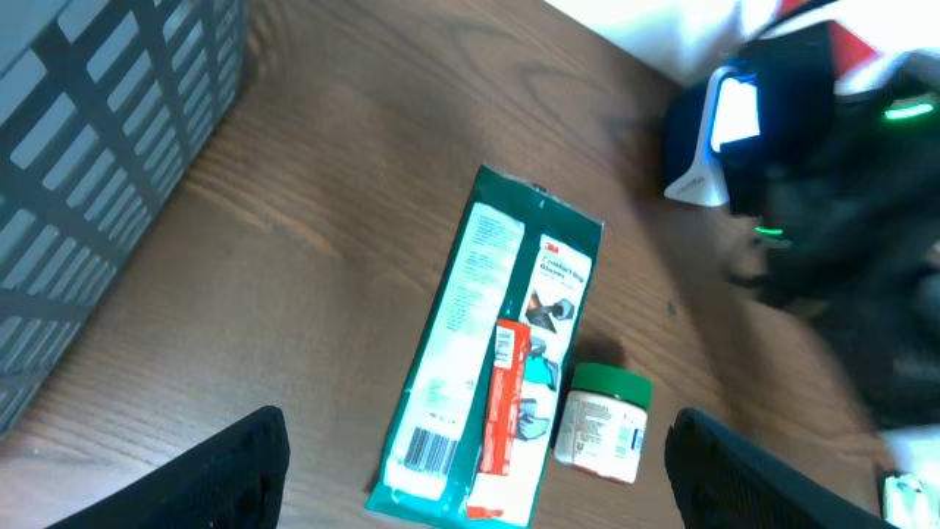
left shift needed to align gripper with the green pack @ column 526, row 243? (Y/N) N
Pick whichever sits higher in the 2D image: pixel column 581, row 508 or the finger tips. The finger tips.
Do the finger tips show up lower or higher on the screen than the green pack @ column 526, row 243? Lower.
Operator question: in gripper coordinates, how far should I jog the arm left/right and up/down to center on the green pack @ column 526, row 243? Right: 1.9 inches, then down: 4.0 inches.
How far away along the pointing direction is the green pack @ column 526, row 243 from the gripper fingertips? About 12.9 inches.
